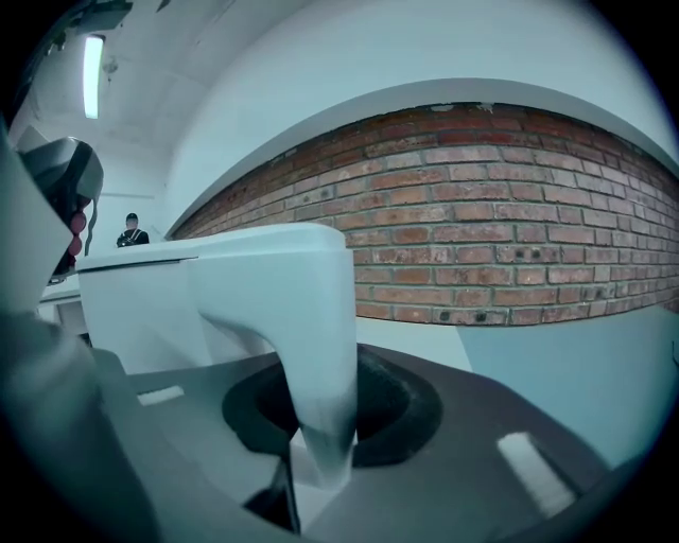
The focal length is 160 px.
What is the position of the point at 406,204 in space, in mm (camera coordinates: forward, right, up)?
(424, 197, 170)

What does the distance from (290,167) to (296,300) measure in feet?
2.353

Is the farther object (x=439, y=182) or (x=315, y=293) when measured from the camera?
(x=439, y=182)

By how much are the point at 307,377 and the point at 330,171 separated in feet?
1.961

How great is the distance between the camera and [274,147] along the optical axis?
0.532 metres

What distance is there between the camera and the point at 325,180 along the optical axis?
538mm

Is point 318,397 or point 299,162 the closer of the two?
point 318,397

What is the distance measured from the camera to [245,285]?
6.6 centimetres

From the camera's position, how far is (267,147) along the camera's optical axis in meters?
0.522

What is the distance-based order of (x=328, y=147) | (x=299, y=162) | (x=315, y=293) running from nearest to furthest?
(x=315, y=293), (x=328, y=147), (x=299, y=162)

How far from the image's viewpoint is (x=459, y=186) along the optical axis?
0.349 meters

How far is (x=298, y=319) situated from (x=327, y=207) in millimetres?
526

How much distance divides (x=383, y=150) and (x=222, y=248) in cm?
54.3

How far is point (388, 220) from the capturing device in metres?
0.451

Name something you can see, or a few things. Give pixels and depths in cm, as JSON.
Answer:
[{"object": "kettle handle", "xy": [310, 308], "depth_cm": 6.5}]

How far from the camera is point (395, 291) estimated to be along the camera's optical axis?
456 mm

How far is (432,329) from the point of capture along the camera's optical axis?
386 millimetres

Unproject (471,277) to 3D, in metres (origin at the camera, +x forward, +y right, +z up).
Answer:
(0.355, 0.355, -0.037)
